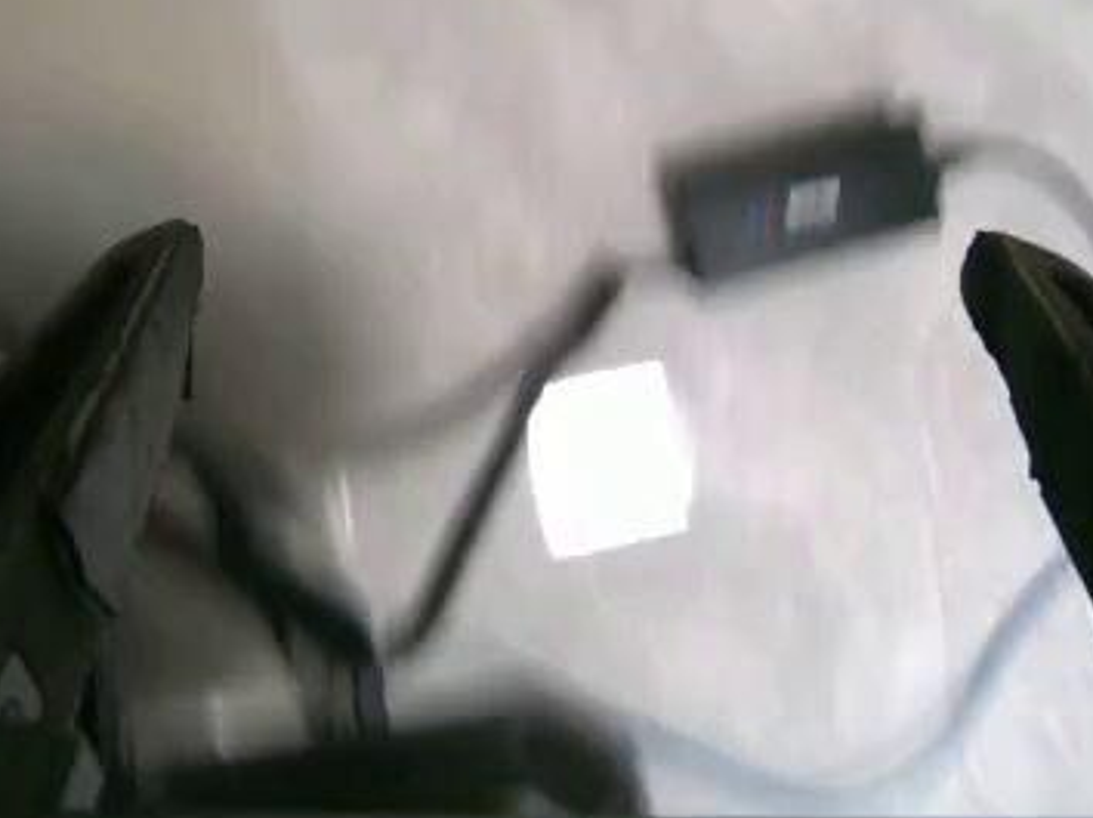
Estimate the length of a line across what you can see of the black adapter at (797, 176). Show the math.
True size: about 9.8 cm
Endpoints: (786, 131), (816, 251)
Size in pixels = sqrt((816 - 786)^2 + (251 - 131)^2) = 124 px
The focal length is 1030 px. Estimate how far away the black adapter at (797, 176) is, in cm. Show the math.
Distance from the camera = focal length * true size / size in pixels = 1030 * 9.8 / 124 = 81.4 cm
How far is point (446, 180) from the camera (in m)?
0.78
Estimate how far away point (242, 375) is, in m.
0.79
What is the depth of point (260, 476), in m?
0.80
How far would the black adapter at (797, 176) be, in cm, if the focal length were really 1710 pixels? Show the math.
Distance from the camera = focal length * true size / size in pixels = 1710 * 9.8 / 124 = 135.1 cm
